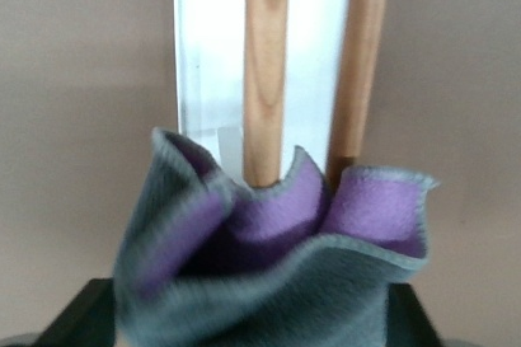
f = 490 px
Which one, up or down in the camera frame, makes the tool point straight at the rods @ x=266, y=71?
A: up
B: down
A
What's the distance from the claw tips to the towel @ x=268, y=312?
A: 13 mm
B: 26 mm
B
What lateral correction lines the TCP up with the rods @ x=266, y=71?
4 mm to the right
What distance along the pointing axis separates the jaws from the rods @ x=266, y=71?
13 mm
